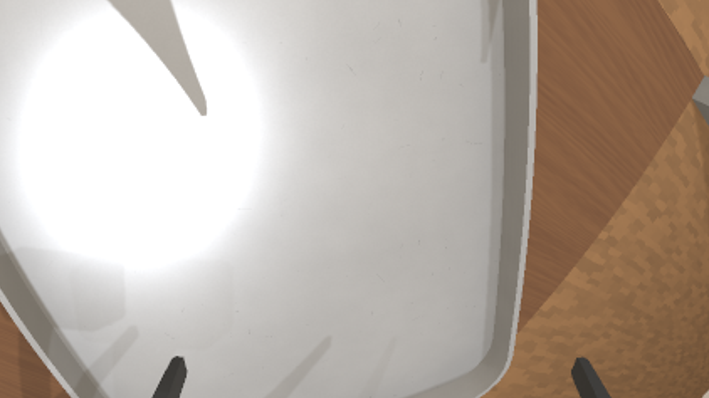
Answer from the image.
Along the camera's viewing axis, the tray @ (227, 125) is 166 mm out.
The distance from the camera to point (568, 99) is 212 mm.
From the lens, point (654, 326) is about 2019 mm away.
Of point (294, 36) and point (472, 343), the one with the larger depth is point (472, 343).
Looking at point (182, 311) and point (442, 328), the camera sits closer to point (182, 311).
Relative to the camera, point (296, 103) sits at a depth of 170 mm.
